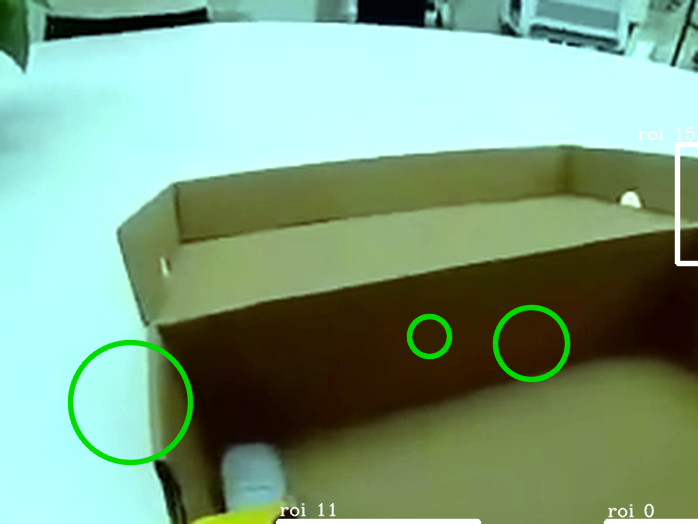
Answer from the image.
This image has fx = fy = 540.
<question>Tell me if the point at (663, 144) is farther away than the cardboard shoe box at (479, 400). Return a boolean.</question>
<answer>true</answer>
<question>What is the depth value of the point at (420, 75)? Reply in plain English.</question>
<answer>Looks like 26.8 inches.</answer>
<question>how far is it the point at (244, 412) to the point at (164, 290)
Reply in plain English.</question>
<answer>They're about 2.6 inches apart.</answer>
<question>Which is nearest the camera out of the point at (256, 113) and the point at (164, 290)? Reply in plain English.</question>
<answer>The point at (164, 290) is nearer.</answer>
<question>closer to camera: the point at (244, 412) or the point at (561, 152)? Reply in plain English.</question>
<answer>The point at (244, 412), I think.</answer>
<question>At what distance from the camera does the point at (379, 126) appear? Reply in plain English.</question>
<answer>About 21.5 inches from the camera.</answer>
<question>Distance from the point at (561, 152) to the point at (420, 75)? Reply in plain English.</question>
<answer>My estimate is 13.8 inches.</answer>
